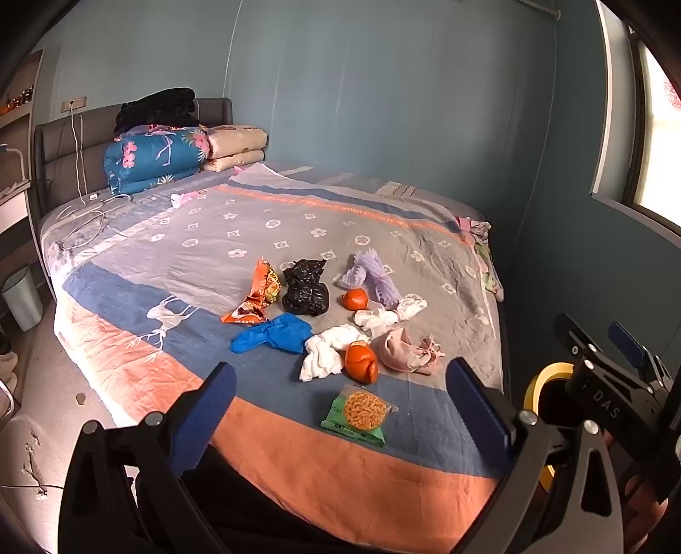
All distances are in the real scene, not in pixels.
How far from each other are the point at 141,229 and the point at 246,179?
0.545 m

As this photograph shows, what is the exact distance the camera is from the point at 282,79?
160.2 centimetres

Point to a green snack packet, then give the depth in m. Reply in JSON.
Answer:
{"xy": [359, 415], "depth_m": 0.269}

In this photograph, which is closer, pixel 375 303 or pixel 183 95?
pixel 375 303

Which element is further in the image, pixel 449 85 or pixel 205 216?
pixel 449 85

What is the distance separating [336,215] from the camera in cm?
85.4

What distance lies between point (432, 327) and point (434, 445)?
0.243 metres

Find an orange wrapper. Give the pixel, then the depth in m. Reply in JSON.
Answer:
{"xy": [258, 294], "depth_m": 0.429}

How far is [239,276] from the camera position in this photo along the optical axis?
0.546 metres

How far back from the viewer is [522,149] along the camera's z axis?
1.201m

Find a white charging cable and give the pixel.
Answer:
[85,214]

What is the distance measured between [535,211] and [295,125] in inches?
72.88

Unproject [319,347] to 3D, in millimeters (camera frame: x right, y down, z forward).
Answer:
(-30, 84, 370)

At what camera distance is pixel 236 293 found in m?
0.491

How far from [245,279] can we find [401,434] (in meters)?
0.430

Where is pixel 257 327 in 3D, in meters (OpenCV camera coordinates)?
(-0.127, 0.057, 0.384)

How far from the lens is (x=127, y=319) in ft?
1.193

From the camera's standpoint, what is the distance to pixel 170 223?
0.740 m

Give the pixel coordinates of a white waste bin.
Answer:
[22,298]

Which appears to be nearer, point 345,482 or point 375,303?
point 345,482

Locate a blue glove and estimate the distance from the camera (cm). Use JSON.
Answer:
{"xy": [271, 335], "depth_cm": 37.9}

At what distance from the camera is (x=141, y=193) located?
3.537 ft

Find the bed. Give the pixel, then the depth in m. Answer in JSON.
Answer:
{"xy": [127, 298], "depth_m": 0.408}
